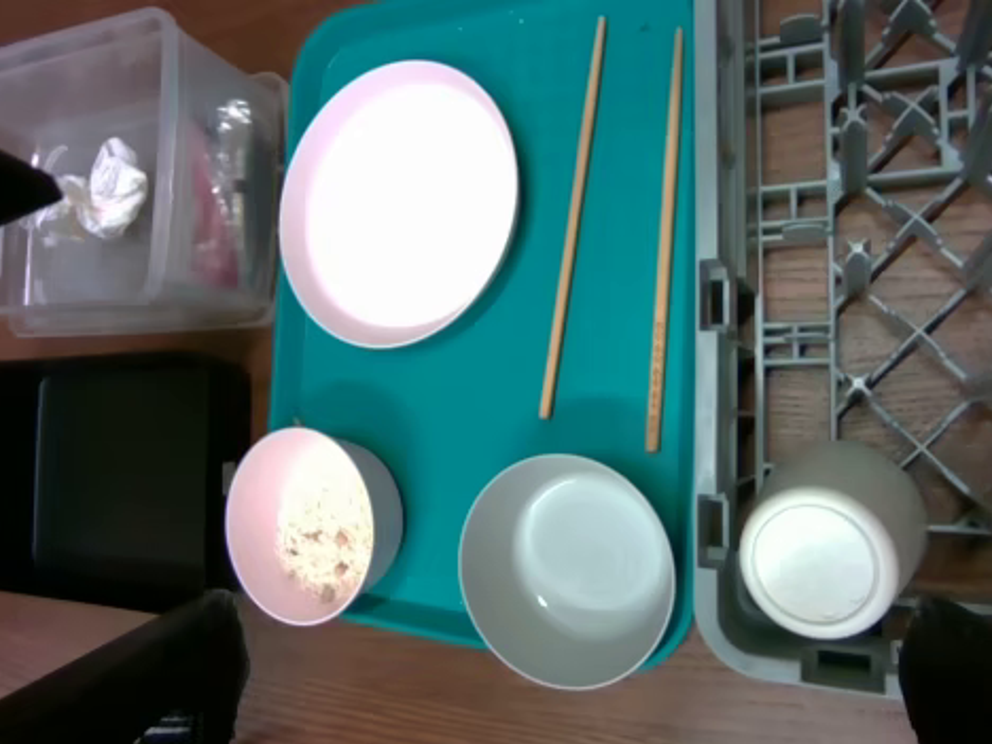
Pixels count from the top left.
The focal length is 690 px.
Am I, at my fingertips, closer than 500 millimeters to the bowl located at (564, 550)? Return JSON. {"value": true}
The small cup located at (834, 537): how far in front of the fingers, along the direction the hand points in mm? A rough figure will do. Return JSON. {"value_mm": 124}
How far is it from the fingertips to the small white plate located at (399, 198) in mm? A rough figure will do. Return JSON. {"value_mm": 409}
